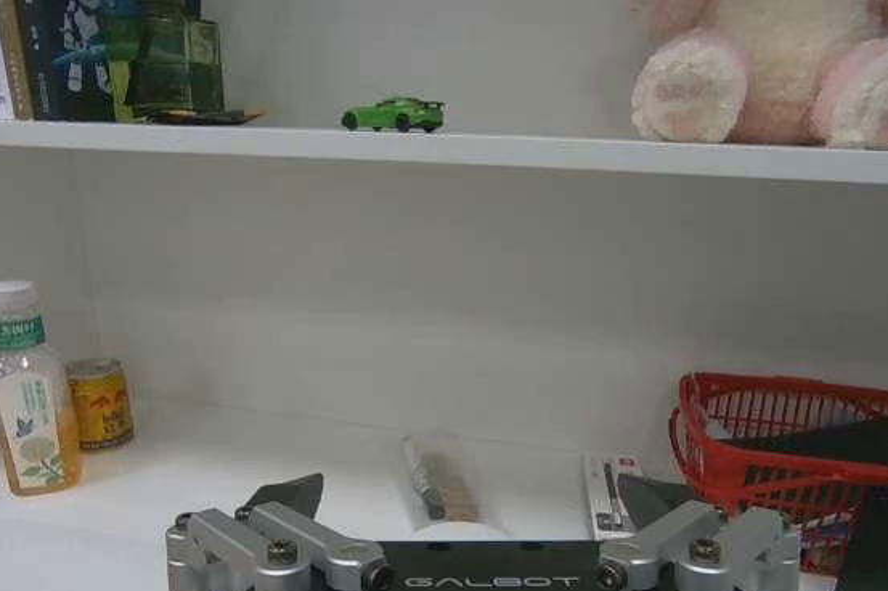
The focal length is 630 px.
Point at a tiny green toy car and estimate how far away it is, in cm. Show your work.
Pixel: (392, 114)
Opposite edges: (342, 114), (444, 114)
Size in the image = 444 - 342 = 102 px
Actual size ≈ 7.9 cm
Depth = focal length × actual size / size in the image = 630 × 7.9 / 102 = 48.8 cm
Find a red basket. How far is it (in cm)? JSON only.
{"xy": [789, 436], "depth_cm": 63.0}
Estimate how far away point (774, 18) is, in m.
0.438
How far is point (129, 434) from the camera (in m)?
0.711
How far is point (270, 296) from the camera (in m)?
0.746
